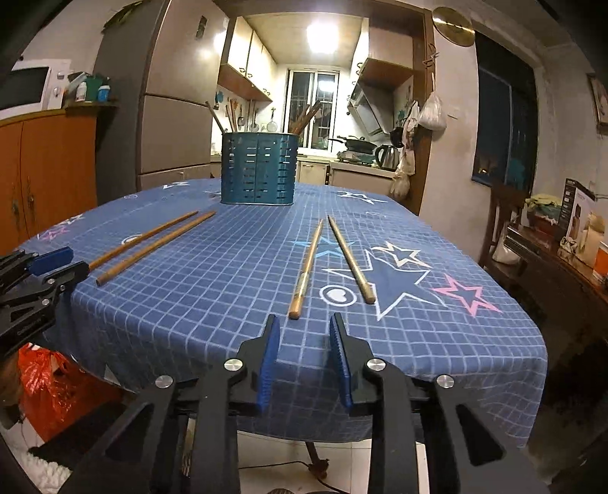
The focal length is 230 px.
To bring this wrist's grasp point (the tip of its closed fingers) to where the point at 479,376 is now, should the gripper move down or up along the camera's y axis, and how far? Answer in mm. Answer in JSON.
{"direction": "down", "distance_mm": 40}

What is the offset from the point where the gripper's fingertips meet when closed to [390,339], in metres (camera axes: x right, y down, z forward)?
(0.053, 0.013, 0.002)

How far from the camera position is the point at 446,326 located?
145 mm

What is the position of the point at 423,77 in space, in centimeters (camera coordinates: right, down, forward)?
(78.6, -117.8, 102.1)

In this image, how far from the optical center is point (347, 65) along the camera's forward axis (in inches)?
97.99

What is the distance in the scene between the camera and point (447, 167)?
1199 millimetres

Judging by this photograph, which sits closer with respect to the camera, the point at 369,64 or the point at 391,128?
the point at 369,64

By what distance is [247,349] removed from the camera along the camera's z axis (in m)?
0.089

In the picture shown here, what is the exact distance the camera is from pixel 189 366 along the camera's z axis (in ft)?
0.390

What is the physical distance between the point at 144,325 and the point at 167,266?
3.30 inches

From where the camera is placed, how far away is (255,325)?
0.453 feet

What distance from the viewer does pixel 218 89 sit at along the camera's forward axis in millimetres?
2046

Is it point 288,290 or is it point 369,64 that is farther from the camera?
point 369,64

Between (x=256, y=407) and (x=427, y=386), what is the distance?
0.193 feet

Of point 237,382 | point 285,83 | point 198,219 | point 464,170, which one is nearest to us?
point 237,382

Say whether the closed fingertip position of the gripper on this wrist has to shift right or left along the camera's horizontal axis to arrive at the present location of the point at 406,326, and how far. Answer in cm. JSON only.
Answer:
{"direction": "right", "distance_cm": 6.9}

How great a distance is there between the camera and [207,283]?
174 millimetres

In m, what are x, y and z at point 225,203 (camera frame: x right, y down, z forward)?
(-0.152, -0.110, 0.435)

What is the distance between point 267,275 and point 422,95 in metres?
1.591

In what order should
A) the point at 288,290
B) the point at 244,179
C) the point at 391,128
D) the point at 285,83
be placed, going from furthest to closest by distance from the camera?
the point at 285,83 → the point at 391,128 → the point at 244,179 → the point at 288,290

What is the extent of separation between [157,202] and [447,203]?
1.552 metres

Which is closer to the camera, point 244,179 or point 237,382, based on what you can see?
point 237,382

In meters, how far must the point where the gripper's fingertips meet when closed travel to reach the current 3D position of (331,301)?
0.044

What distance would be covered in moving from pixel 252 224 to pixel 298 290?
0.608ft

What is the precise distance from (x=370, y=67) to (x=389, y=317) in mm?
2028

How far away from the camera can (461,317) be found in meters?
0.154

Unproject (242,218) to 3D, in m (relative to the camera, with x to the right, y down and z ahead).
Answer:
(-0.093, -0.063, 0.350)
